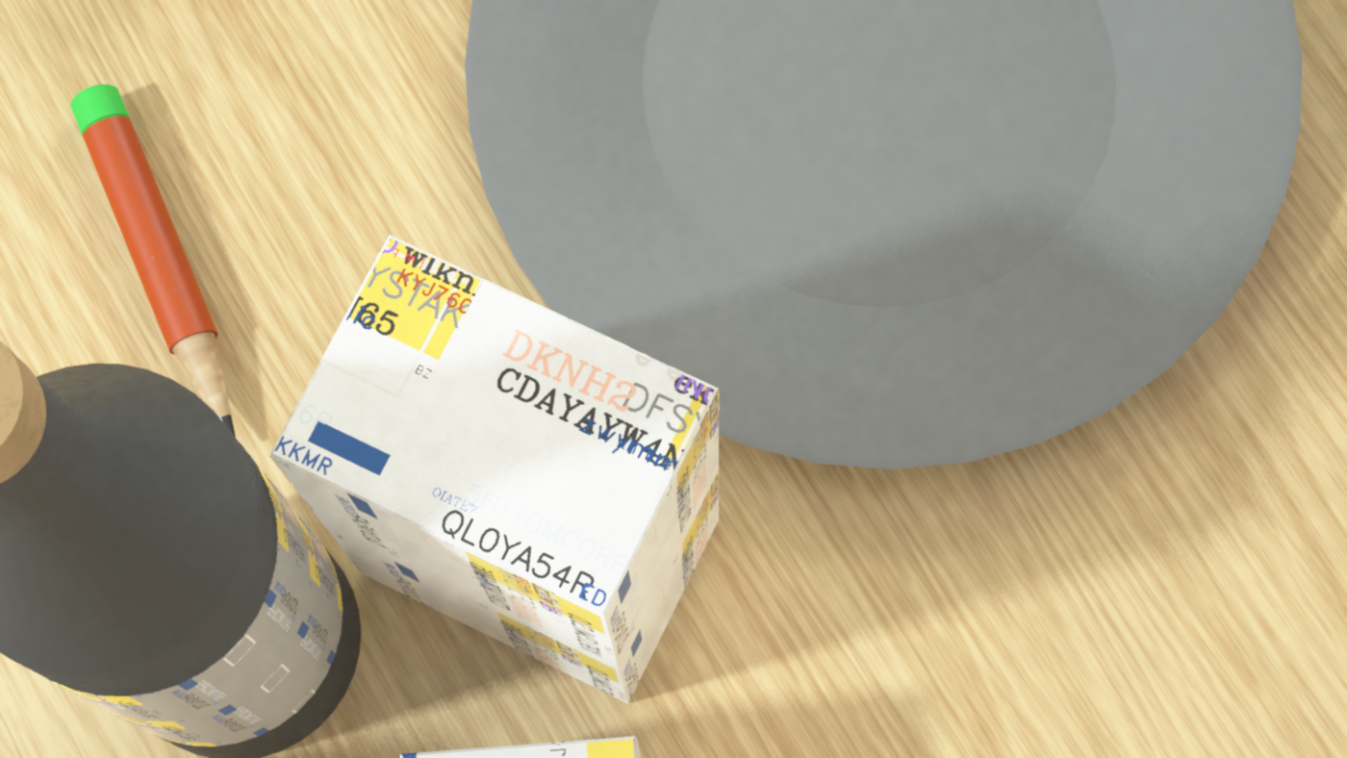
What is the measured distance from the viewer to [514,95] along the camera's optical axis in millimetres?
791

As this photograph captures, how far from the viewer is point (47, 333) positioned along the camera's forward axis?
791 millimetres

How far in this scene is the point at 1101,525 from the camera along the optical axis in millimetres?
769

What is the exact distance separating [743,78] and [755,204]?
1.72 inches

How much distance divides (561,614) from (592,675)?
0.340 ft

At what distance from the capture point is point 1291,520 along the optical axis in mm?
768

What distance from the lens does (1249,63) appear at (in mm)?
790

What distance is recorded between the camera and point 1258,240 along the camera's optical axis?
0.77 m

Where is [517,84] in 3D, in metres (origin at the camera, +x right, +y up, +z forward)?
(-0.050, 0.095, 0.792)

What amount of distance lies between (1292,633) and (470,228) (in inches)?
11.38

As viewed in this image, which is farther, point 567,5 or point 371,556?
point 567,5

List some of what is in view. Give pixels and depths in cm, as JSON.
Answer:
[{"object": "box", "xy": [508, 466], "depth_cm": 60.8}]

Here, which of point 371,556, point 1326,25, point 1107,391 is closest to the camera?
point 371,556

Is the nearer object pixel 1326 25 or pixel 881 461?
pixel 881 461

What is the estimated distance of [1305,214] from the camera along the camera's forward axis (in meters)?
0.79

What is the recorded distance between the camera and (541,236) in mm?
777

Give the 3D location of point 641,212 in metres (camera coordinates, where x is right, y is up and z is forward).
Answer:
(-0.010, 0.054, 0.789)

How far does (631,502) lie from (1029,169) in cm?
24.8
